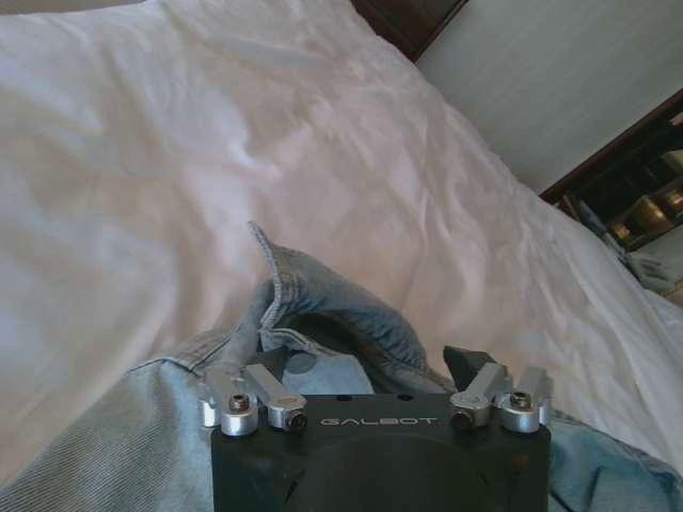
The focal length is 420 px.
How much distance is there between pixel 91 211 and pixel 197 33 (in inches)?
13.34

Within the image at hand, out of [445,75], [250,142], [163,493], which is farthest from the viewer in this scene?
[445,75]

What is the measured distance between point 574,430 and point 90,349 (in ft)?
1.356

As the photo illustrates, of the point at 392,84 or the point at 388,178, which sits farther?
the point at 392,84

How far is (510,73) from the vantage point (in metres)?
3.099

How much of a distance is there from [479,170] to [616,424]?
673mm

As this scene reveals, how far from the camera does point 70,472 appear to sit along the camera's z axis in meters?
0.162

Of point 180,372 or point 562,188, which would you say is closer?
point 180,372

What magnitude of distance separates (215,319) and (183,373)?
8.6 centimetres

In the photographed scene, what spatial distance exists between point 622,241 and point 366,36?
190.7 cm

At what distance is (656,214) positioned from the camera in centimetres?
214.2

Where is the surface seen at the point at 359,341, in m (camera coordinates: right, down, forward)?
(0.012, 0.059, 0.307)

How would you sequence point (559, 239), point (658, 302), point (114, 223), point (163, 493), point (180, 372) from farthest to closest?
point (658, 302) > point (559, 239) > point (114, 223) > point (180, 372) > point (163, 493)

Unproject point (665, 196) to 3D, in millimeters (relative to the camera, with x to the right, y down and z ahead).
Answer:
(1670, -336, 2159)

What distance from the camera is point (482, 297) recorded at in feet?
1.952

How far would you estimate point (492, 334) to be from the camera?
22.01 inches

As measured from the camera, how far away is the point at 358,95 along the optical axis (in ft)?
2.609

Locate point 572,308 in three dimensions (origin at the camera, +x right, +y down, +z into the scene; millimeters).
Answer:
(481, 99, 876)

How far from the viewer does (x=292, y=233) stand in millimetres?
408

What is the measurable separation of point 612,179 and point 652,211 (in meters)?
1.296

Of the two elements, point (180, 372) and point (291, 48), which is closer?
point (180, 372)

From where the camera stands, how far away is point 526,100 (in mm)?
3190

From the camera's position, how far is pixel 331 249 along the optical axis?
434 millimetres
